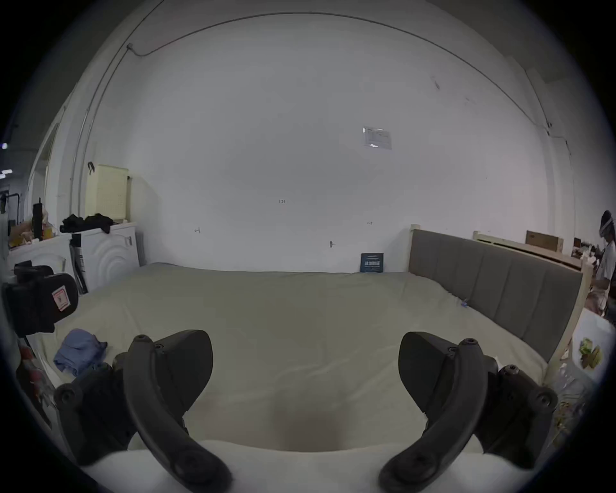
What's the distance to the spot at [300, 259] from the camera position?
A: 211.8 cm
B: 71.9 cm
C: 123.4 cm
D: 41.9 cm
C
Depth reading at the spot at [451, 225]?
A: 66.7 cm
B: 35.8 cm
C: 124.1 cm
D: 19.3 cm
C
From the camera, how far is the spot at [323, 158]?
A: 113.0 cm
B: 75.8 cm
A
how far away is the spot at [362, 137] from the camera in this shot
A: 237.4 cm
B: 162.3 cm
C: 110.9 cm
C
Depth to the spot at [231, 221], please.
A: 204.7 cm
B: 117.5 cm
B
